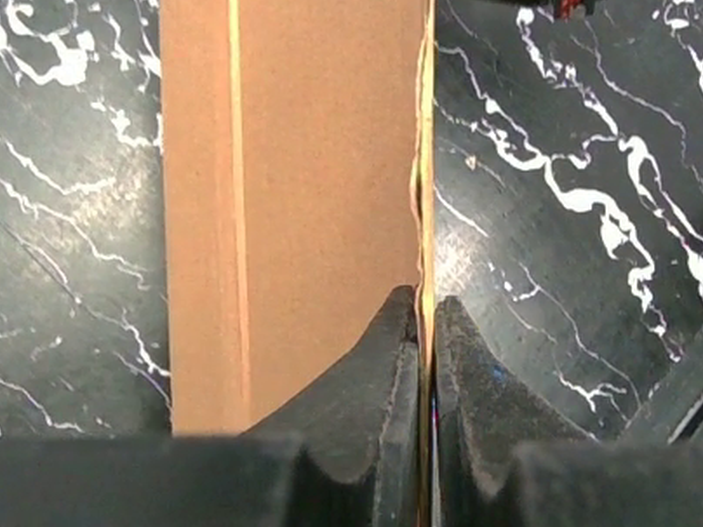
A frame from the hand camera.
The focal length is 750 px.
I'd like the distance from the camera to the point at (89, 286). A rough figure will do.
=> 33 centimeters
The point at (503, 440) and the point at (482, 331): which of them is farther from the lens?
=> the point at (482, 331)
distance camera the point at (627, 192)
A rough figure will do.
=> 40 centimeters
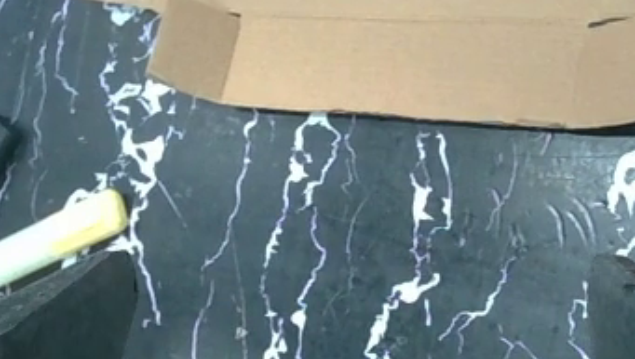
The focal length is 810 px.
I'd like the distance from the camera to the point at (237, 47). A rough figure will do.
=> 41 centimeters
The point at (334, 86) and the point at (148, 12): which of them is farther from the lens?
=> the point at (148, 12)
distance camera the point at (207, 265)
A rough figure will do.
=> 41 centimeters
